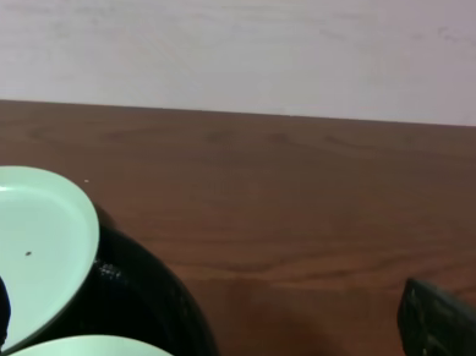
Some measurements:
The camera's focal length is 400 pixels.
Q: Ignoring left-right and up-down, how far ahead of the fingers along the gripper's pointing direction is the small tray at (x=132, y=302)? (in inches) Format: JSON
A: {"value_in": 6}
Q: Is the small tray at (x=132, y=302) on the gripper's right or left side? Format: JSON
A: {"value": "left"}
